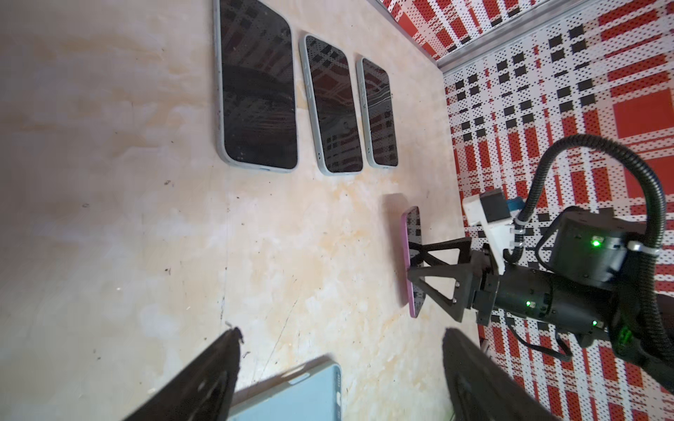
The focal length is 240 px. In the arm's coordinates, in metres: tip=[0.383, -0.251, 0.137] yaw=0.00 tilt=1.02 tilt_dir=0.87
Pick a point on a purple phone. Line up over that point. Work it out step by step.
Purple phone: pixel (410, 221)
Going straight down, the gripper lands at: (218, 310)
Error right in the picture ~ 0.251 m
Error up in the picture ~ 0.093 m
Picture right, in the arm's axes = (cos(yaw), sin(yaw)) = (cos(0.00), sin(0.00)) = (1.000, 0.000)
Picture up, in the arm's axes = (-sin(yaw), cos(yaw)) = (0.000, 1.000)
Move = error right * picture right + error up * picture up = 0.251 * (1.000, 0.000) + 0.093 * (0.000, 1.000) = (0.251, 0.093) m
Goal = tip + move = (0.383, -0.251) + (0.251, 0.093) = (0.634, -0.158) m
Length of the move = sqrt(0.251**2 + 0.093**2) = 0.268 m
Lined up before moving (within 0.02 m)? 0.268 >= 0.02, so no
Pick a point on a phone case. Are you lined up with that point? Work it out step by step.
Phone case: pixel (326, 171)
Going straight down, the gripper lands at: (218, 310)
Error right in the picture ~ 0.095 m
Error up in the picture ~ 0.127 m
Picture right, in the arm's axes = (cos(yaw), sin(yaw)) = (cos(0.00), sin(0.00)) = (1.000, 0.000)
Picture up, in the arm's axes = (-sin(yaw), cos(yaw)) = (0.000, 1.000)
Move = error right * picture right + error up * picture up = 0.095 * (1.000, 0.000) + 0.127 * (0.000, 1.000) = (0.095, 0.127) m
Goal = tip + move = (0.383, -0.251) + (0.095, 0.127) = (0.478, -0.124) m
Length of the move = sqrt(0.095**2 + 0.127**2) = 0.159 m
Lined up (within 0.02 m)? 0.159 >= 0.02, so no
